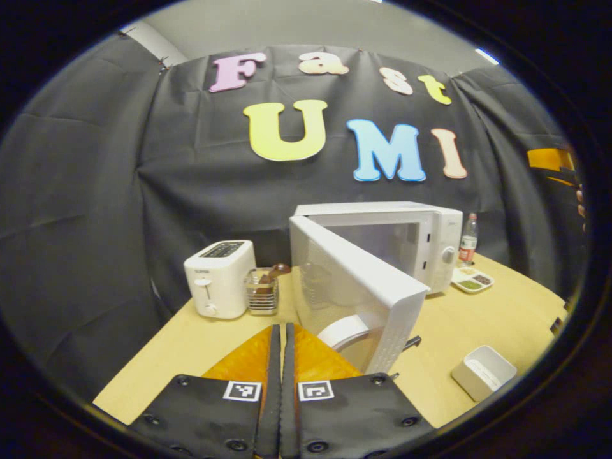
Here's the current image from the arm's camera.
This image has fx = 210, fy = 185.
Distance of the surface at (186, 131) from the lens (cm)?
I'd estimate 68.0 cm.
How far into the scene is the surface at (187, 133), counting from the camera (cm)?
Maybe 68.3 cm.
depth check: the surface at (174, 168) beyond the surface at (401, 167)?
no
